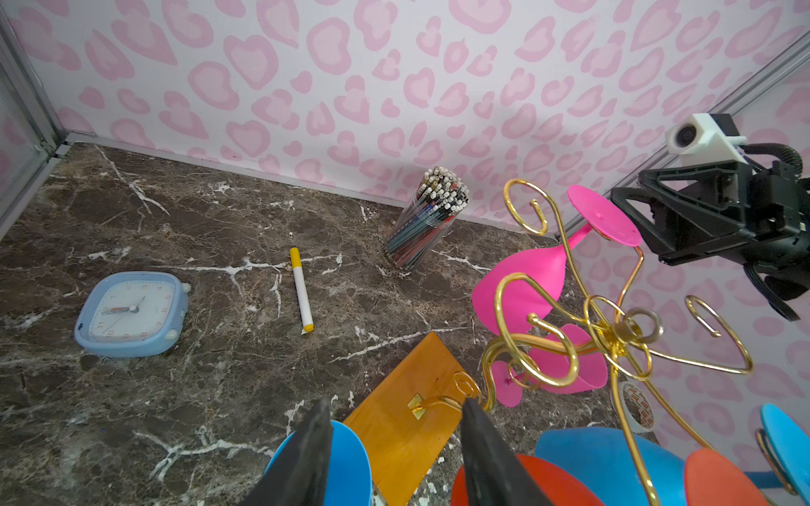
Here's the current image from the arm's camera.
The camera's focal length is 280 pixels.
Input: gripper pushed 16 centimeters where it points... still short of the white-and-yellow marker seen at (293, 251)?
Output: Yes
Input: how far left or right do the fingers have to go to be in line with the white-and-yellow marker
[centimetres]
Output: Left 16.5 centimeters
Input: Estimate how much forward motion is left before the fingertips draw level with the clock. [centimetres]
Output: 21.5 centimeters
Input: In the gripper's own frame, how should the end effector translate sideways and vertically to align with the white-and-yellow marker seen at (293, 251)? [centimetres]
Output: Left 16.5 centimeters; down 12.7 centimeters
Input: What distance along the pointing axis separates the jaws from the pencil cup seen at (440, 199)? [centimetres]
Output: 36.5 centimeters
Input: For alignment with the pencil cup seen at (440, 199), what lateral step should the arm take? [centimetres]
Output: Right 7.6 centimeters
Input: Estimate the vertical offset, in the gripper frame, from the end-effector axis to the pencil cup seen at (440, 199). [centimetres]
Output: Down 3.9 centimeters
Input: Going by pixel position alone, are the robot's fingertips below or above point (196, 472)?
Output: Above
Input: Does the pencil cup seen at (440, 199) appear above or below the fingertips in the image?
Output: Above
